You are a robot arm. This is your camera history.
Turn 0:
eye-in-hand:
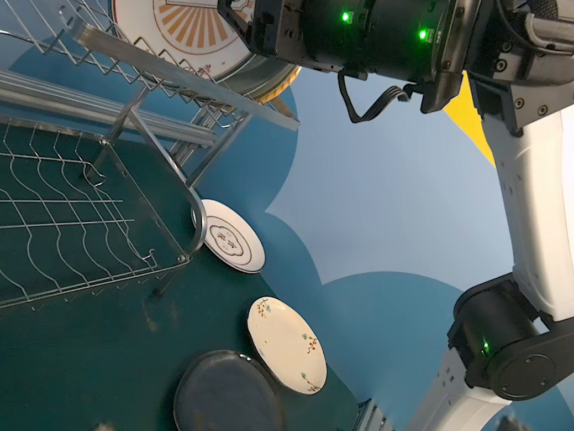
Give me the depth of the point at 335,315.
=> 83.3 centimetres
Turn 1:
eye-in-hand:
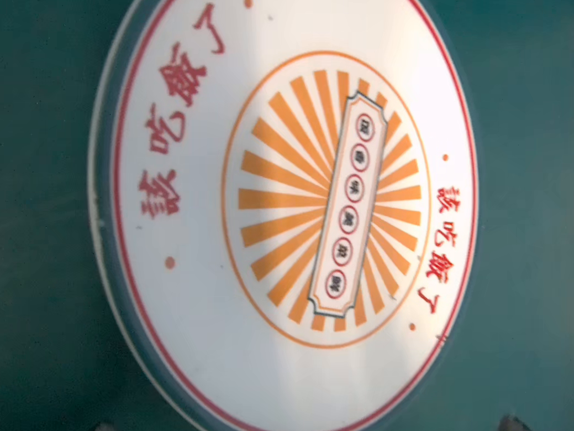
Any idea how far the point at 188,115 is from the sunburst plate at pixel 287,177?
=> 4.1 centimetres
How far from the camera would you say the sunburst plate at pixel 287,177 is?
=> 13.9 centimetres
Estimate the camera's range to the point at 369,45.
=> 16.0 centimetres
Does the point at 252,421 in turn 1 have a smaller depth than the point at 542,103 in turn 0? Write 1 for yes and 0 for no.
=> 1
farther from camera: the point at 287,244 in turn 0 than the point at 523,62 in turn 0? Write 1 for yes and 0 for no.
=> 1
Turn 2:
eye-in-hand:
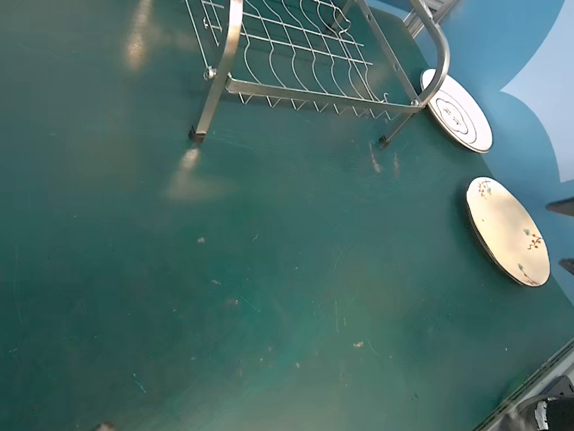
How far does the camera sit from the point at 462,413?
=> 40.0 centimetres
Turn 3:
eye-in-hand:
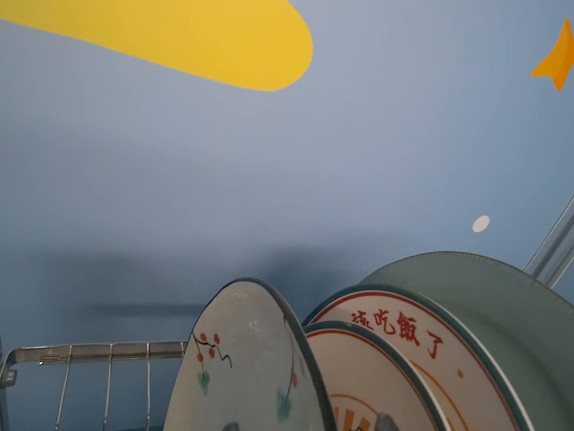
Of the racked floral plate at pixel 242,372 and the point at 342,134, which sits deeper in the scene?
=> the point at 342,134
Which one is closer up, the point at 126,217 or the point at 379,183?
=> the point at 126,217
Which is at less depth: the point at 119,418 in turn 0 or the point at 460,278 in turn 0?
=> the point at 119,418 in turn 0
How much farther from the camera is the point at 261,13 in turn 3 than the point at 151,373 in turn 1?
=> 16.2 centimetres
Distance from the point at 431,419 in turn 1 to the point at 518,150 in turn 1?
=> 16.7 centimetres
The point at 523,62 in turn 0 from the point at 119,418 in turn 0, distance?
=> 47.3 centimetres
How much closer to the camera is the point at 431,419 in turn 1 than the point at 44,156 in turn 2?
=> 11.2 centimetres
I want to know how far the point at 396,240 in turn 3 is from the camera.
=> 43.4 centimetres
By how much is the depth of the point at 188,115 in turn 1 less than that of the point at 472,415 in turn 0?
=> 25.3 centimetres
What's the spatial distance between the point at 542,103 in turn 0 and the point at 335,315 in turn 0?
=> 66.8 centimetres
